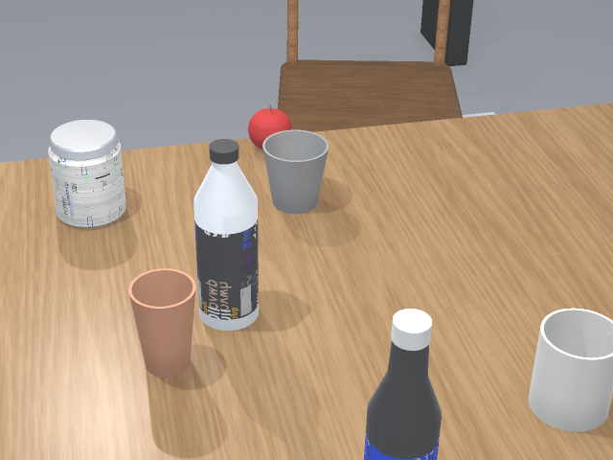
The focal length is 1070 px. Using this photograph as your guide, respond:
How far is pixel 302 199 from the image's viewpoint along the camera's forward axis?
4.448 ft

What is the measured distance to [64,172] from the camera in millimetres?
1288

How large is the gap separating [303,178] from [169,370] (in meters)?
0.34

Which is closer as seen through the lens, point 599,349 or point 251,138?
point 599,349

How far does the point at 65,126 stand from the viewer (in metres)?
1.32

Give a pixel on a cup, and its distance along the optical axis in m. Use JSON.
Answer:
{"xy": [295, 177], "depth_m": 1.330}

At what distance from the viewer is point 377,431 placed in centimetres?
85.2

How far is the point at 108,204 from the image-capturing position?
1321 mm

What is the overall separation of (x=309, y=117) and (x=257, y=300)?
54.91 inches

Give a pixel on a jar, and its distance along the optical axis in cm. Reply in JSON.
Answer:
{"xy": [87, 173], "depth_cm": 128.5}

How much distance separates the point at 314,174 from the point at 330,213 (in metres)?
0.06

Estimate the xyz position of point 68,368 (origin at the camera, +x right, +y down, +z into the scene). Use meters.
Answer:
(-0.249, 0.145, 1.112)

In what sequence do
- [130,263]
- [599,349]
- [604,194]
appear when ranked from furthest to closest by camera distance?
[604,194], [130,263], [599,349]

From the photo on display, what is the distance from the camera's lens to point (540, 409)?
1.06 meters

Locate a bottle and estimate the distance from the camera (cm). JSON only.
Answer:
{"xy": [226, 242], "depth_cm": 110.6}

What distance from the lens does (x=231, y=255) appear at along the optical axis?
111.5 cm

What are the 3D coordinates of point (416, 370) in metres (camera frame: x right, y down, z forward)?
(0.084, 0.108, 0.824)

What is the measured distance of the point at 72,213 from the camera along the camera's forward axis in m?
1.32

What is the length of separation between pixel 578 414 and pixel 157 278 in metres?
0.44
